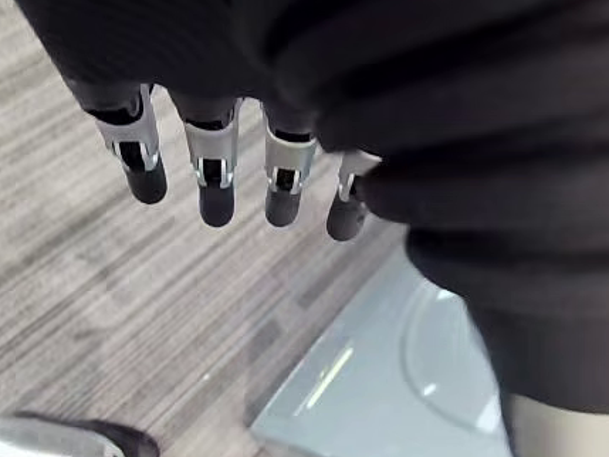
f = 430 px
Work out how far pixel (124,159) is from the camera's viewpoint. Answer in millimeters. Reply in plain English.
Depth: 151 millimetres.
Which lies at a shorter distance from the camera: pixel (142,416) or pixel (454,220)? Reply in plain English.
The nearer one is pixel (454,220).
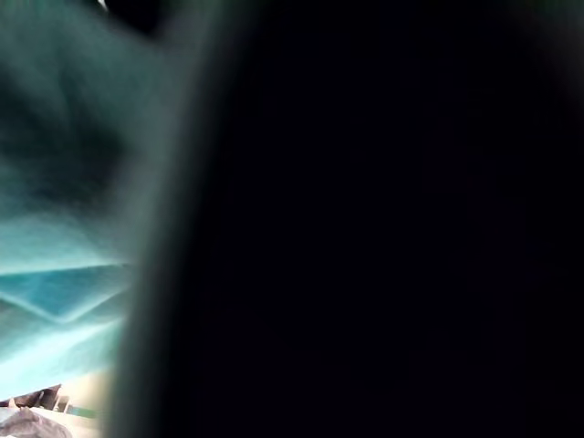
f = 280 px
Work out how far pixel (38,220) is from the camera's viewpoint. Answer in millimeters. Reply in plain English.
Depth: 54 millimetres.
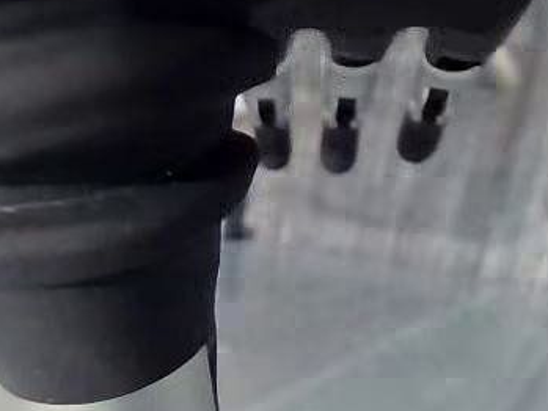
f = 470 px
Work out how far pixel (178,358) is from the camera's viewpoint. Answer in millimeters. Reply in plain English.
Depth: 68 millimetres.
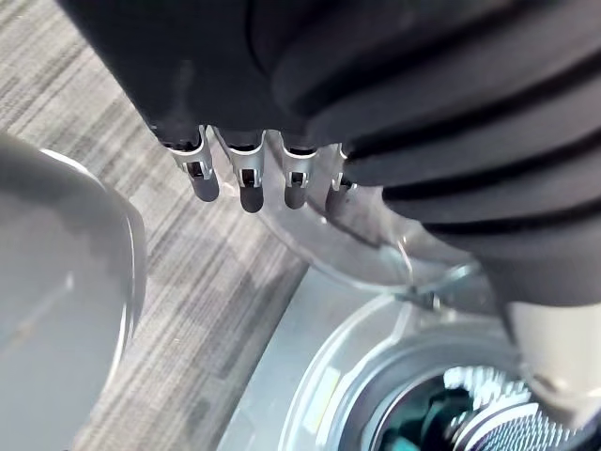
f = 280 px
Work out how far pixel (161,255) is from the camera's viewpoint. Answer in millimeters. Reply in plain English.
Depth: 593 millimetres.
